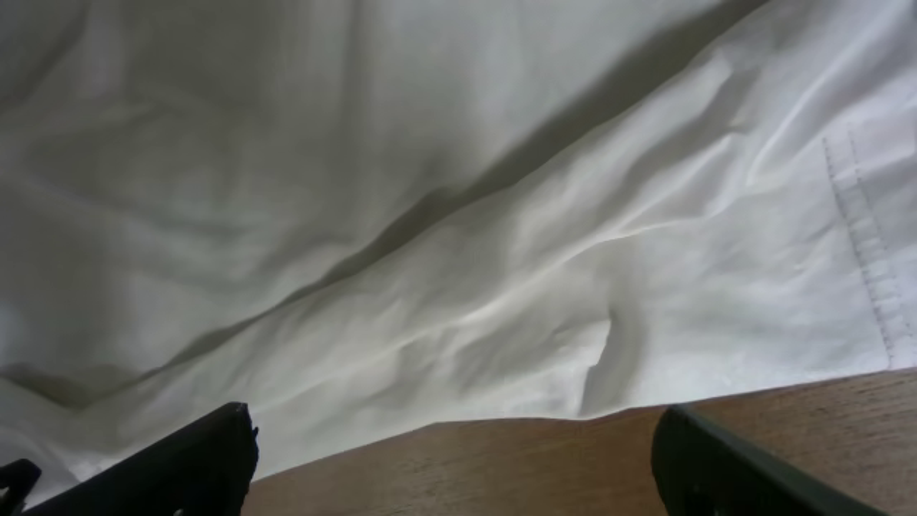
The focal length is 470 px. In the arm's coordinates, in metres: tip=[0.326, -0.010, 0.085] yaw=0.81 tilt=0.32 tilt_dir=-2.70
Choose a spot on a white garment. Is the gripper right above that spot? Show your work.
White garment: at (473, 273)
Spot straight below the gripper: (526, 277)
Error right in the image: about -0.021 m
Error up in the image: about 0.001 m
Image right, in the arm's axes = (cos(yaw), sin(yaw)) = (cos(0.81), sin(0.81)) = (0.689, 0.724)
Image up, in the arm's axes = (-sin(yaw), cos(yaw)) = (-0.724, 0.689)
Move = error right * image right + error up * image up = -0.021 * (0.689, 0.724) + 0.001 * (-0.724, 0.689) = (-0.015, -0.015) m
New position = tip + move = (0.326, -0.010) + (-0.015, -0.015) = (0.311, -0.025) m
Length of the move = sqrt((-0.015)^2 + (-0.015)^2) = 0.021 m
Lined up (within 0.02 m)? 0.021 >= 0.02, so no
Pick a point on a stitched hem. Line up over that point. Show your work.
Stitched hem: at (860, 228)
Spot straight below the gripper: (526, 277)
Error right in the image: about 0.101 m
Error up in the image: about 0.029 m
Image right, in the arm's axes = (cos(yaw), sin(yaw)) = (cos(0.81), sin(0.81)) = (0.689, 0.724)
Image up, in the arm's axes = (-sin(yaw), cos(yaw)) = (-0.724, 0.689)
Move = error right * image right + error up * image up = 0.101 * (0.689, 0.724) + 0.029 * (-0.724, 0.689) = (0.049, 0.093) m
New position = tip + move = (0.326, -0.010) + (0.049, 0.093) = (0.375, 0.083) m
Length of the move = sqrt(0.049^2 + 0.093^2) = 0.105 m
Lined up before the move (within 0.02 m)? 0.105 >= 0.02, so no
